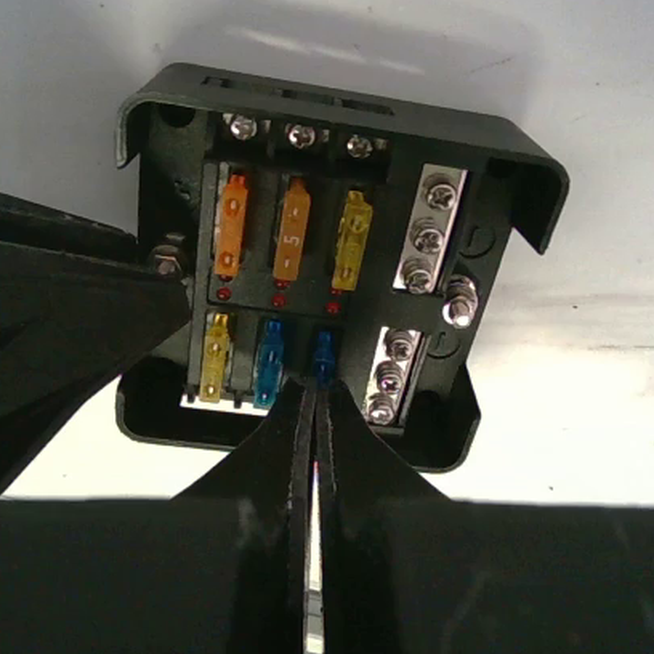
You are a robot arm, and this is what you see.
(1) Would the gripper still be short of the small yellow fuse @ 356,220 after advancing 3.5 centimetres in the direction it points? Reply YES or NO.
Solution: NO
(2) Horizontally speaking, is the small yellow fuse @ 356,220 right of the tool tip? Reply YES or NO.
Solution: YES
(3) Can you confirm the jaws are lined up with the blue fuse @ 270,351 to within 2 centimetres? Reply YES or NO.
Solution: YES
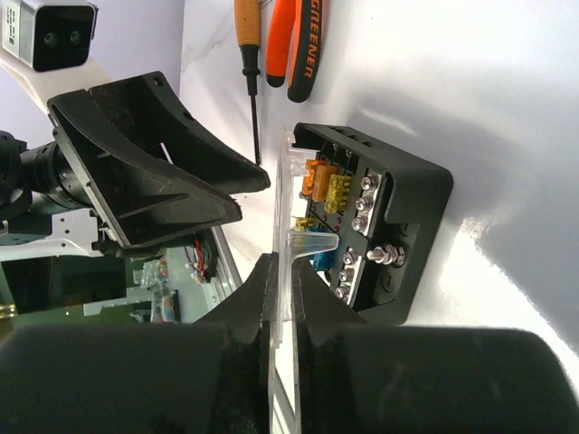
(4) Would the gripper still be short of the pliers @ 300,14 after advancing 8 centimetres in the direction it points? Reply YES or NO.
Solution: YES
(5) Horizontally speaking, is the small yellow fuse @ 338,190 right of the tool tip? Reply YES or NO.
Solution: YES
(6) Can you confirm the jaws are lined up with the pliers @ 300,14 to within 2.1 centimetres? Reply YES or NO.
Solution: NO
